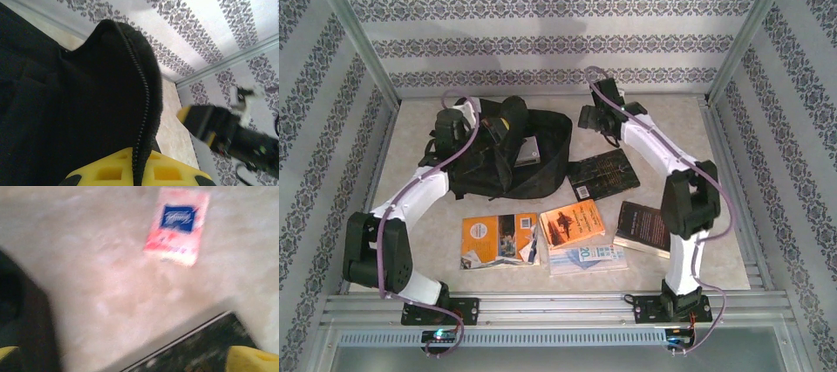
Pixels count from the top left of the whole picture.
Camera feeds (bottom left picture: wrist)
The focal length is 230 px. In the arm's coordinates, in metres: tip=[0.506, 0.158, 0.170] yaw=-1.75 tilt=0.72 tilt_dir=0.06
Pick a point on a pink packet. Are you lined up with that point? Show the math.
Pink packet: pixel (176, 225)
Going straight down, the gripper lands at: (153, 340)
Gap right in the picture: about 0.029 m
Gap up in the picture: about 0.112 m
Picture right, in the arm's axes = (cos(yaw), sin(yaw)) = (cos(-1.75), sin(-1.75)) = (-0.178, -0.984)
Picture up, in the arm's axes = (-sin(yaw), cos(yaw)) = (0.984, -0.178)
Move = gap right * picture right + gap up * picture up = 0.029 * (-0.178, -0.984) + 0.112 * (0.984, -0.178) = (0.105, -0.048) m
Goal = tip + move = (0.506, 0.158) + (0.105, -0.048) = (0.611, 0.110) m
Distance to move = sqrt(0.105^2 + (-0.048)^2) = 0.115 m
Lined up (within 0.02 m)? 0.115 >= 0.02, so no
